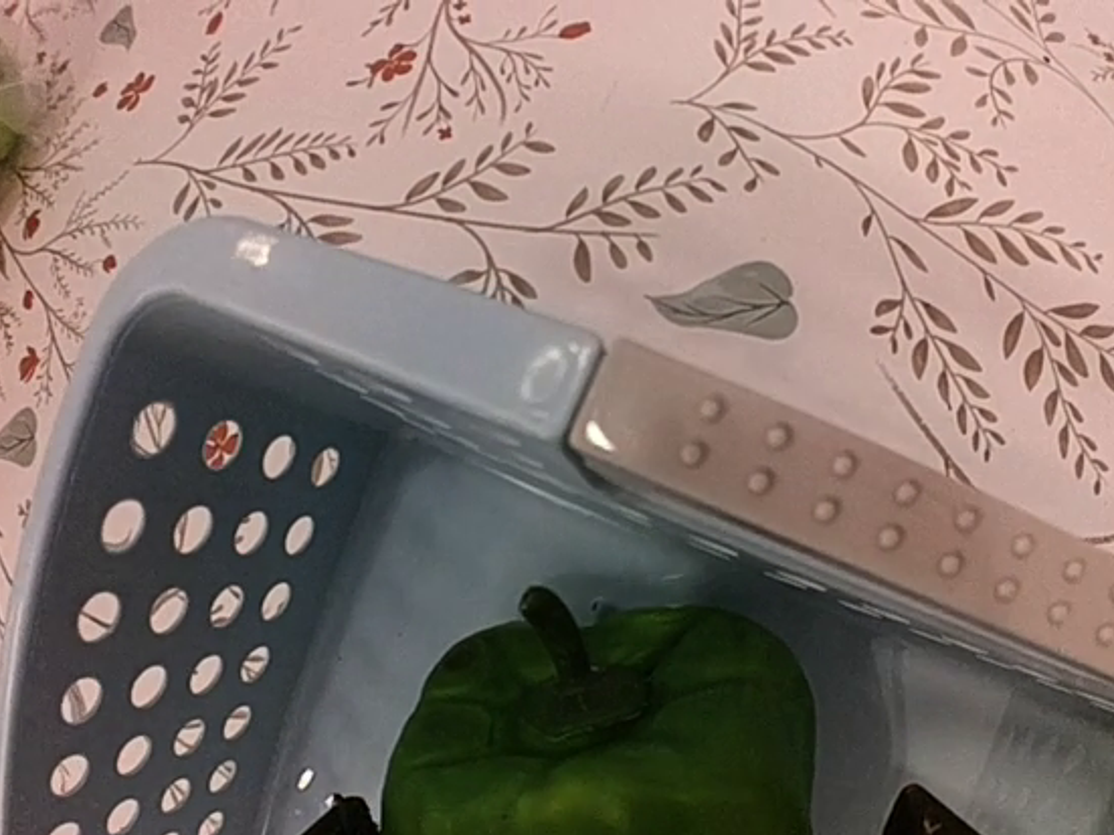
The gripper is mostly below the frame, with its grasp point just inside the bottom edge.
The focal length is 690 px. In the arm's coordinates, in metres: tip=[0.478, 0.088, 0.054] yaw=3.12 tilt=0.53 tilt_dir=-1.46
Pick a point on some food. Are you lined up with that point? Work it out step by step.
Food: at (599, 809)
Going straight down, the gripper lands at: (630, 832)
Offset right in the picture ≈ -0.002 m
Offset up in the picture ≈ 0.012 m
Picture right, in the arm's axes = (cos(yaw), sin(yaw)) = (cos(3.12), sin(3.12)) = (-1.000, 0.022)
Picture up, in the arm's axes = (-sin(yaw), cos(yaw)) = (-0.022, -1.000)
Move = offset right * picture right + offset up * picture up = -0.002 * (-1.000, 0.022) + 0.012 * (-0.022, -1.000) = (0.002, -0.012) m
New position = tip + move = (0.478, 0.088) + (0.002, -0.012) = (0.480, 0.076) m
Distance to move = sqrt(0.002^2 + (-0.012)^2) = 0.012 m
Lined up (within 0.02 m)? 0.012 < 0.02, so yes
